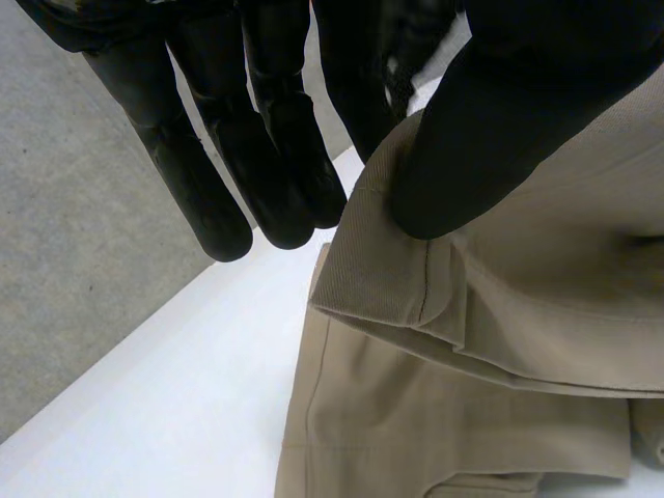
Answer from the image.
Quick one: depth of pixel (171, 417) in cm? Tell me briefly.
That's 39.2 centimeters.

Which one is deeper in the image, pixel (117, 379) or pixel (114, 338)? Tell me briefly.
Pixel (114, 338), it's more distant.

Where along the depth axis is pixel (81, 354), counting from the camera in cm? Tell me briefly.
Maybe 66.7 centimeters.

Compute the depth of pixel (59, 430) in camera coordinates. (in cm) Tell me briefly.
53.2 centimeters or so.

